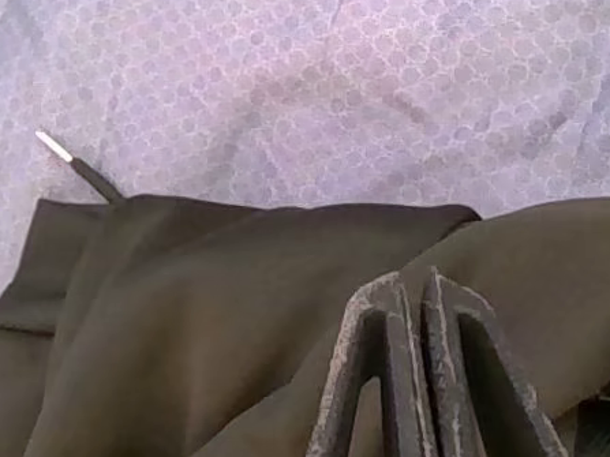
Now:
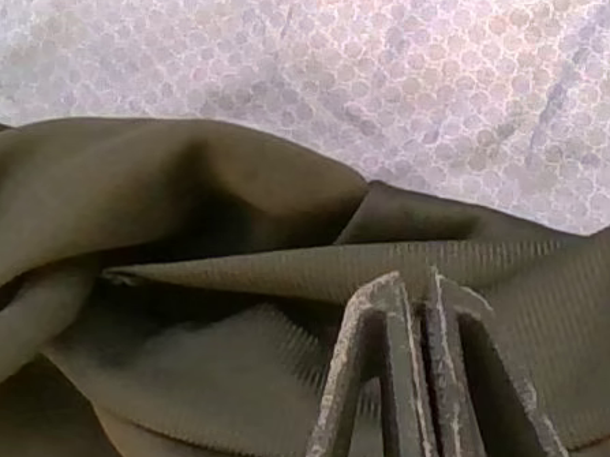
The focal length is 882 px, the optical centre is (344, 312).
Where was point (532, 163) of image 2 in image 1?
[584, 152]
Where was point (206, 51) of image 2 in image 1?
[256, 35]
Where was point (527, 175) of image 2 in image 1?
[579, 165]
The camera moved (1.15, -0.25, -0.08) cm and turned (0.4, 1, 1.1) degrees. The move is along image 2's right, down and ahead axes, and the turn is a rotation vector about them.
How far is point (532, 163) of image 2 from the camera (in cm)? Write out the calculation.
Same point in image 1: (584, 152)
Lens distortion: small
With the camera's turn undone = (584, 152) rotated by (-0.4, -1, -1.1) degrees = (564, 155)
Disparity in x = 564 - 532 = 32 px
Pixels from centre = 564 - 344 = 220 px
Depth = (focal length * move right - pixels from centre * move ahead) / disparity = (882 * 1.15 - 220 * (-0.08)) / 32 = (1014.3 - (-17.6)) / 32 = 1031.9 / 32 = 32.2 cm
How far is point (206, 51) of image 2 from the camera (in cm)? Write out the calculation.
Same point in image 1: (256, 35)
Lens distortion: small
With the camera's turn undone = (256, 35) rotated by (-0.4, -1, -1.1) degrees = (235, 43)
Disparity in x = 235 - 206 = 29 px
Pixels from centre = 235 - 344 = -109 px
Depth = (focal length * move right - pixels from centre * move ahead) / disparity = (882 * 1.15 - (-109) * (-0.08)) / 29 = (1014.3 - 8.72) / 29 = 1005.58 / 29 = 34.7 cm
